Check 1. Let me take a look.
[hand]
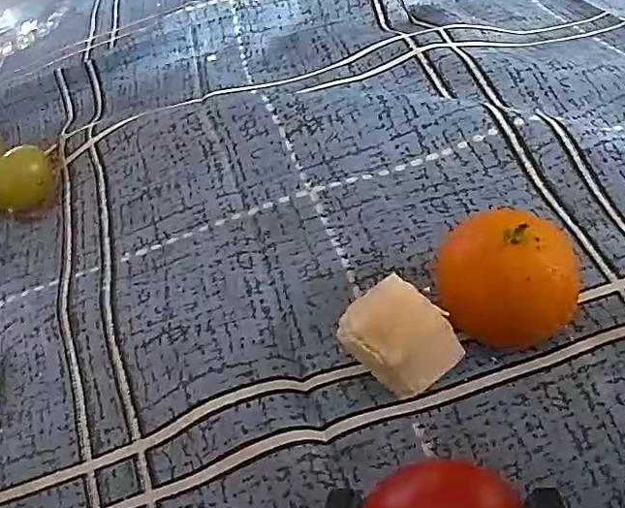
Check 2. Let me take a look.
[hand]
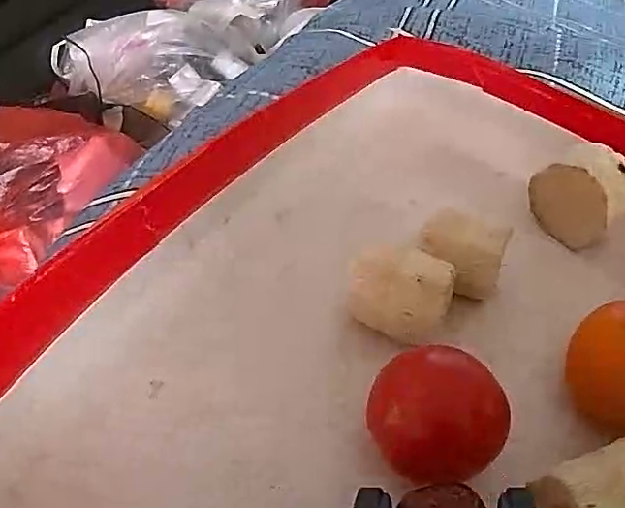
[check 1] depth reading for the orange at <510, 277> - 13 cm
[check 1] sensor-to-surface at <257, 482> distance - 13 cm
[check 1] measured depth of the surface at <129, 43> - 27 cm
